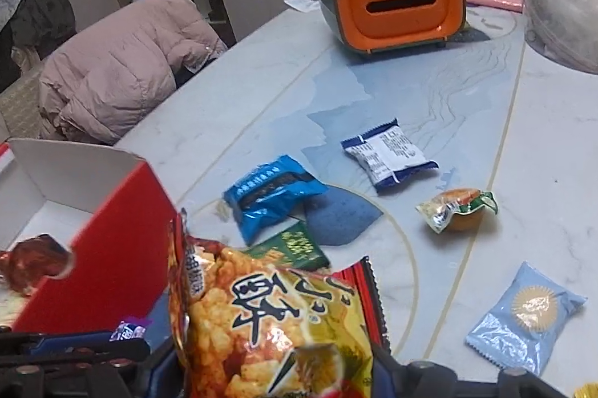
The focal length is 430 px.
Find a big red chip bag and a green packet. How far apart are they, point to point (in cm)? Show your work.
Big red chip bag: pixel (274, 345), depth ≈ 10.6 cm
Green packet: pixel (293, 247), depth ≈ 35.0 cm
Gap in the image plane ≈ 2.9 cm
Depth gap = 35.0 − 10.6 = 24.4 cm
Distance = √(gap in the image plane² + depth gap²) = √(2.9² + 24.4²) = 24.6 cm
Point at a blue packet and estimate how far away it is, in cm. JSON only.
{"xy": [517, 334], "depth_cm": 25.2}
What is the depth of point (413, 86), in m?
0.48
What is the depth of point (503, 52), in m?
0.49
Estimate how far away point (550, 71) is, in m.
0.45
